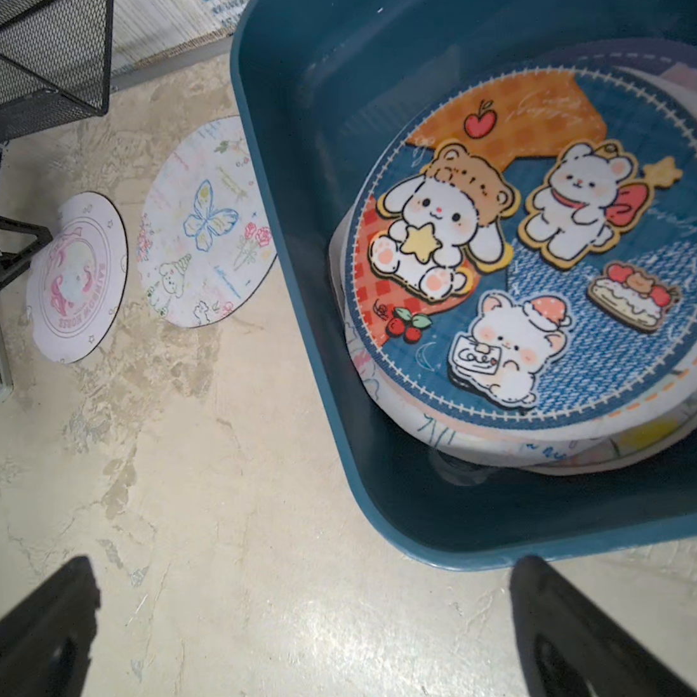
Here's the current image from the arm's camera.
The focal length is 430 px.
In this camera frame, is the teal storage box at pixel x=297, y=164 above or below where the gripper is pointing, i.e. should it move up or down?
Up
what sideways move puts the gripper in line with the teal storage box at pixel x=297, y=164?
8 millimetres left
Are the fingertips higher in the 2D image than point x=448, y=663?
Yes
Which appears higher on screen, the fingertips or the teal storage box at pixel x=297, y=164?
The teal storage box at pixel x=297, y=164
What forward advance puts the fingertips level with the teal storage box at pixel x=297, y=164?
275 millimetres
